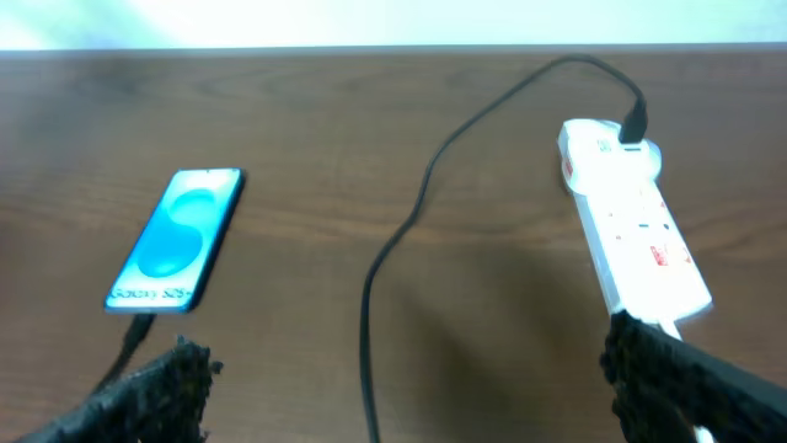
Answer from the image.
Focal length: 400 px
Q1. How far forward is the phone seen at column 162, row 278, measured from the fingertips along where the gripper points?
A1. 20.0 centimeters

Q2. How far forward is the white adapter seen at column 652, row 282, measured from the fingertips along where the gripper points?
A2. 16.1 centimeters

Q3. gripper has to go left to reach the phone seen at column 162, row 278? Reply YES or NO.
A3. YES

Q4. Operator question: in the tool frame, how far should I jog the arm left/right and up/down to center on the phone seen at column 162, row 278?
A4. 18.5 centimeters to the left, 10.6 centimeters down

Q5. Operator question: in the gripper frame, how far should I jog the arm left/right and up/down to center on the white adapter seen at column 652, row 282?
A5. 18.1 centimeters to the right, 8.2 centimeters down

